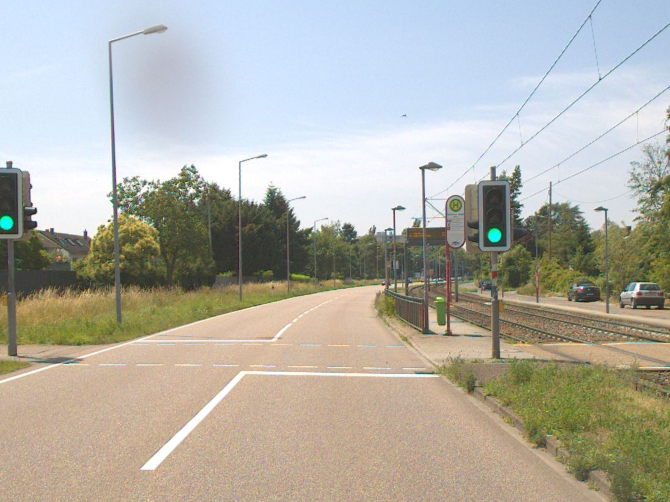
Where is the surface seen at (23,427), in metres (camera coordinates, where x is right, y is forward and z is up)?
(-3.26, 10.12, -1.76)

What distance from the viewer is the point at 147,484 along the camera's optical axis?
720 cm

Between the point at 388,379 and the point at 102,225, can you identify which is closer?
the point at 388,379

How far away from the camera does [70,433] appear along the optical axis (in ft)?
31.7

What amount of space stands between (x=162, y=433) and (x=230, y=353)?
34.8 ft

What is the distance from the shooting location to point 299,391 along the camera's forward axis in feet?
44.6

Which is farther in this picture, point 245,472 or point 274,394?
point 274,394

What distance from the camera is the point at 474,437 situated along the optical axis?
952 centimetres

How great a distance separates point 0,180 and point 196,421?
10820mm

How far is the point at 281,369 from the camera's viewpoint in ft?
55.2

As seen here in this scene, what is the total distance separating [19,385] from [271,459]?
7233 millimetres

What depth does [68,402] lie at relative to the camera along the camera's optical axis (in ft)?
40.0

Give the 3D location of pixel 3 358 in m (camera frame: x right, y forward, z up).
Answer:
(-6.61, 19.37, -2.04)

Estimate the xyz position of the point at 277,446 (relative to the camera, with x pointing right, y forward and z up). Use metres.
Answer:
(-0.54, 9.00, -1.74)

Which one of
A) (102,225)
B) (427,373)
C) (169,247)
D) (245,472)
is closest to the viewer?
(245,472)

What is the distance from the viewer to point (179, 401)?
12.2 m

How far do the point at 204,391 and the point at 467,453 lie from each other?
5638mm

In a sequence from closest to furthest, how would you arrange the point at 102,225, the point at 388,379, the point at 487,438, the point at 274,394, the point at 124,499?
the point at 124,499
the point at 487,438
the point at 274,394
the point at 388,379
the point at 102,225

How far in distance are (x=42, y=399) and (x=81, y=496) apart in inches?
237

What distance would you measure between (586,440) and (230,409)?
4669mm

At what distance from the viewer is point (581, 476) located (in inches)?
302

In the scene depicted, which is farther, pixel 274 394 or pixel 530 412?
pixel 274 394

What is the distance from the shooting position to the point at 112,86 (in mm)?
29027
